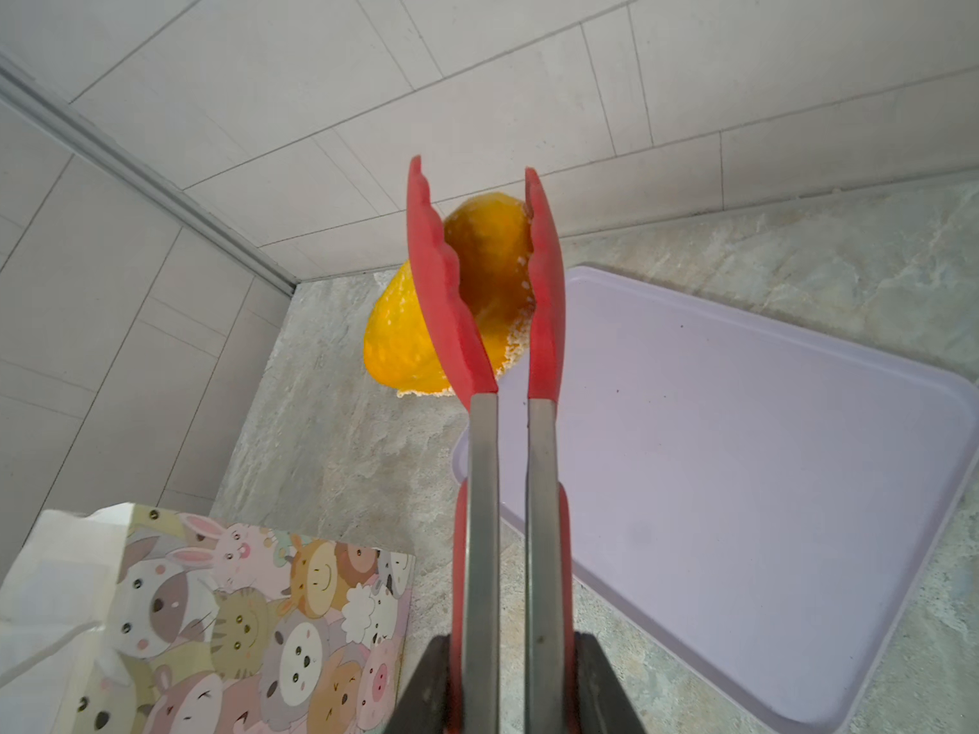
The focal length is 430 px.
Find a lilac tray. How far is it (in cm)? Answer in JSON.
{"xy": [771, 455], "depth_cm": 35.0}
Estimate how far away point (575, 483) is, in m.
0.415
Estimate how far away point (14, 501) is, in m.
0.538
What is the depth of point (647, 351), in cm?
42.8
